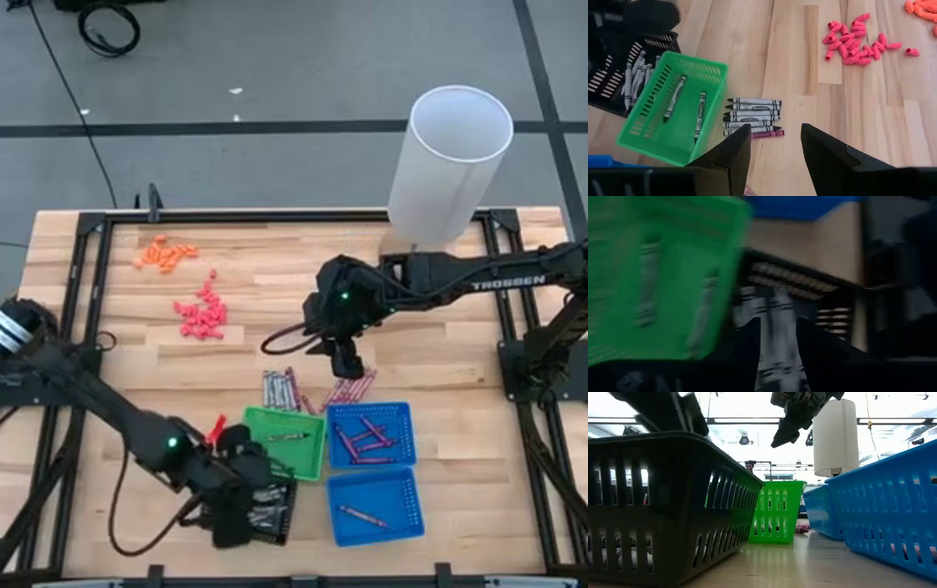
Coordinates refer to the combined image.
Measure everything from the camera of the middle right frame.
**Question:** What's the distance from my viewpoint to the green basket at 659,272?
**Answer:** 17.0 cm

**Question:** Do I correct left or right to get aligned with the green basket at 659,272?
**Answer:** left

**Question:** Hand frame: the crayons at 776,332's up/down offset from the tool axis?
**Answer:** 3.9 cm down

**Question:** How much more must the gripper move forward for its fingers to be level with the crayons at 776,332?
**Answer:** 5.6 cm

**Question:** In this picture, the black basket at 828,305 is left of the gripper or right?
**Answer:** right

